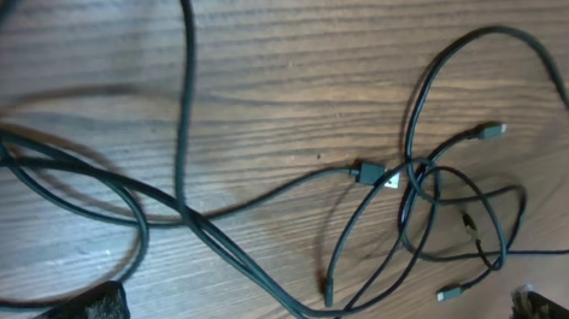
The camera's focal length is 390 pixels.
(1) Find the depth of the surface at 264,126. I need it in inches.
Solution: about 9 in
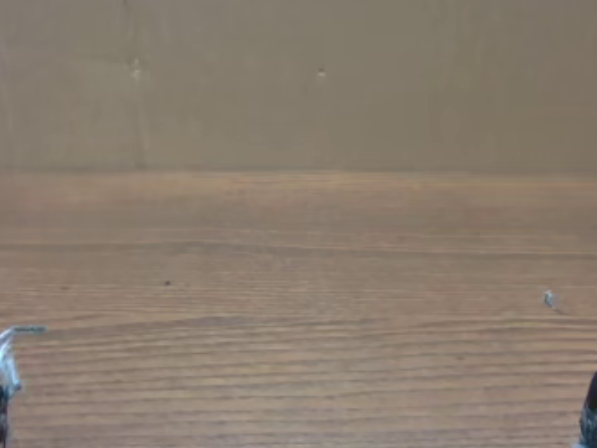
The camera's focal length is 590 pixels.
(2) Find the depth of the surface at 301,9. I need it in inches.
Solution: about 22 in
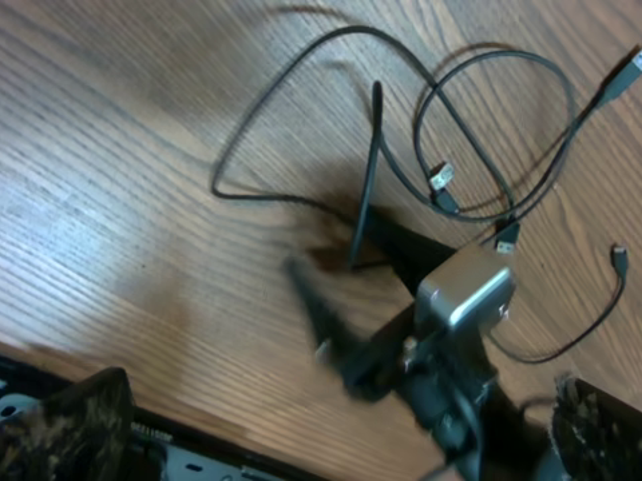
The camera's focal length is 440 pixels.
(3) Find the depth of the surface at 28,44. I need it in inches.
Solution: about 9 in
